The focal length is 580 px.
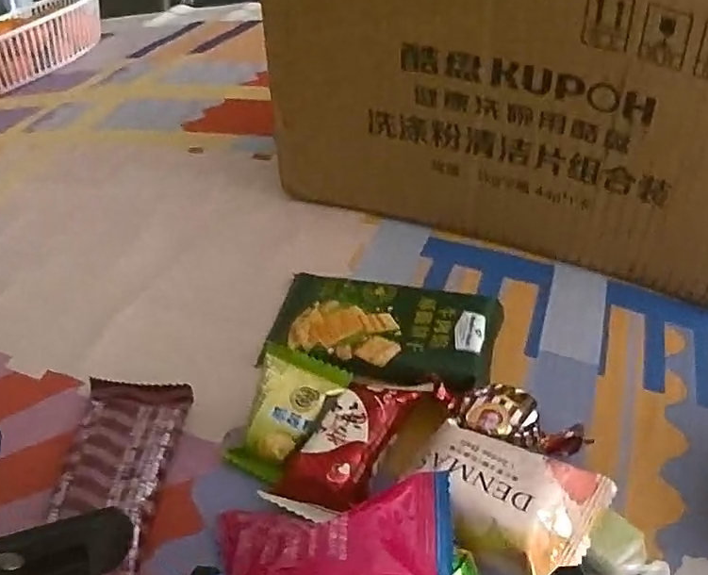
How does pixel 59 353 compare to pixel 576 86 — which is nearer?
pixel 576 86

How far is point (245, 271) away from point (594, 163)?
0.524ft

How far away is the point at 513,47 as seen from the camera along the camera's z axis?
20.6cm

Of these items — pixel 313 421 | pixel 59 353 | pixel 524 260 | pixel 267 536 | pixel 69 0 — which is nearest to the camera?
pixel 267 536

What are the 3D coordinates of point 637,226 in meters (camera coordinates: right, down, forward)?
(0.120, -0.031, 0.230)

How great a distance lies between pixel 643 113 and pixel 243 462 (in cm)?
19.4

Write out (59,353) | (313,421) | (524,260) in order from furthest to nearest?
(524,260)
(59,353)
(313,421)

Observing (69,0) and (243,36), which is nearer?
(243,36)

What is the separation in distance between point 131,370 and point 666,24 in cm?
24.2

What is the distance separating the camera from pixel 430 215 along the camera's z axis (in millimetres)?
279

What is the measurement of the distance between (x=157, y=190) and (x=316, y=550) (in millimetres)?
263

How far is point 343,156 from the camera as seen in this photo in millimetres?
277

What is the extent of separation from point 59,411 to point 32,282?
0.102m

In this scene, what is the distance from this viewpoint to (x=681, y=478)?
0.173 meters

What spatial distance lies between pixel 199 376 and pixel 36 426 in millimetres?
72

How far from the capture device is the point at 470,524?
0.140 meters

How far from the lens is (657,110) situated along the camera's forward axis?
19.4cm

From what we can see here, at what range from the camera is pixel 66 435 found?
0.657 feet

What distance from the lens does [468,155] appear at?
248 mm

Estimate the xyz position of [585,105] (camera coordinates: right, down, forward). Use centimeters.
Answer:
(8.7, -7.5, 20.7)

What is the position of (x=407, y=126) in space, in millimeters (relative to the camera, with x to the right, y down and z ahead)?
(23, -72, 251)

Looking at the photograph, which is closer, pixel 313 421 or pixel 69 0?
pixel 313 421

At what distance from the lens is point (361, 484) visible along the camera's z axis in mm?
162
